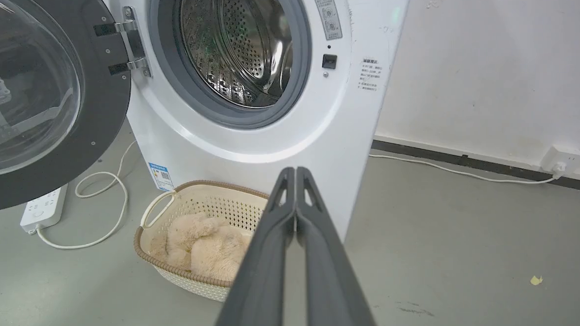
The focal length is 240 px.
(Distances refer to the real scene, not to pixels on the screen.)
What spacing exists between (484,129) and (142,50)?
3.527ft

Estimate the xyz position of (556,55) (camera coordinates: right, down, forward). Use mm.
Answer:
(781, -316, 662)

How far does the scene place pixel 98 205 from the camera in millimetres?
763

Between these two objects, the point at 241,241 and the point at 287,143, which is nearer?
the point at 287,143

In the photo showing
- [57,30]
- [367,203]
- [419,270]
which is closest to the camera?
[57,30]

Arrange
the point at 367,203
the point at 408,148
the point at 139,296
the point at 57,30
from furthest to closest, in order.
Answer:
the point at 408,148
the point at 367,203
the point at 139,296
the point at 57,30

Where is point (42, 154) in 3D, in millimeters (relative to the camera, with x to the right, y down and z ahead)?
(-452, -15, 420)

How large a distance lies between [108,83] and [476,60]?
1002mm

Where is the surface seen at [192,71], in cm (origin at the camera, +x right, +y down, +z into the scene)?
(-23.2, -21.9, 56.9)

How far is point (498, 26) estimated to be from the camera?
2.209 feet

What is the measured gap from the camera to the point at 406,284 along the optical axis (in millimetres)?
591

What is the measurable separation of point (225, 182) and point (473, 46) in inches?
33.37

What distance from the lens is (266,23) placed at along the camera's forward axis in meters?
0.741

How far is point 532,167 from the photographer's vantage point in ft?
2.815

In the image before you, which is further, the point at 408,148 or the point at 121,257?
the point at 408,148

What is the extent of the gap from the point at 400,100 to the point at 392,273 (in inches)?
23.70

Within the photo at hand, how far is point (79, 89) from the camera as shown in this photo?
42.8 centimetres

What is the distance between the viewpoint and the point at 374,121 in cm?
40.9

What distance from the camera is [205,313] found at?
526mm

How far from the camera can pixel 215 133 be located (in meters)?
0.574

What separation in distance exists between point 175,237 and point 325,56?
501 mm

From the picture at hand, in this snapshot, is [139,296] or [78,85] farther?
[139,296]

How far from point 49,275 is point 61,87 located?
1.626 ft
